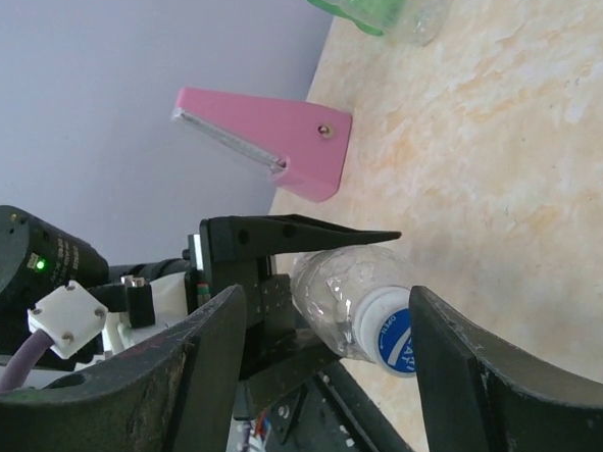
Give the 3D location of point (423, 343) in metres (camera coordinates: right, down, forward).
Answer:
(0.035, 0.033, 0.121)

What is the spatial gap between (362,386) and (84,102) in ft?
2.00

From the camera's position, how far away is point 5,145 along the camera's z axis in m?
0.69

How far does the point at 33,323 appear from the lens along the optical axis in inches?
6.17

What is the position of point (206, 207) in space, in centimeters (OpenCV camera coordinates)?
(-16.5, -3.2, 79.7)

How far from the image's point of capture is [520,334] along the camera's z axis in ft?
0.80

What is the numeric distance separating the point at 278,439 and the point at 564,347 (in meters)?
0.35

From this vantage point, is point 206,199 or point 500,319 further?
point 206,199

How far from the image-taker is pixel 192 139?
2.524ft

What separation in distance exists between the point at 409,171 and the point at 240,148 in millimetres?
220

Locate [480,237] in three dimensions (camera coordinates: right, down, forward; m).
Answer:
(0.124, 0.008, 0.295)

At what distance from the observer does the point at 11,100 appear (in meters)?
0.68

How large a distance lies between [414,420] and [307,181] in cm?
30.3

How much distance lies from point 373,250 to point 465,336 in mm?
130

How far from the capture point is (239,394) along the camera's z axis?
21.5 cm

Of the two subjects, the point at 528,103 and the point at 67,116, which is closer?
the point at 528,103

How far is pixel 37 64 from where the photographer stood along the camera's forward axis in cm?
68.4

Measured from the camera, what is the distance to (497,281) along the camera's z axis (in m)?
0.27

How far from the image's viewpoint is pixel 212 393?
0.11 meters

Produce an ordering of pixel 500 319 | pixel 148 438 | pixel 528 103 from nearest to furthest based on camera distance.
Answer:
pixel 148 438
pixel 500 319
pixel 528 103

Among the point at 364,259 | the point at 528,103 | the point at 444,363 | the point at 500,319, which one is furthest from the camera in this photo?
the point at 528,103

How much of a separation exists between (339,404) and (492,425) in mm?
368

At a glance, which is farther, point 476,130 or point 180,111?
point 180,111
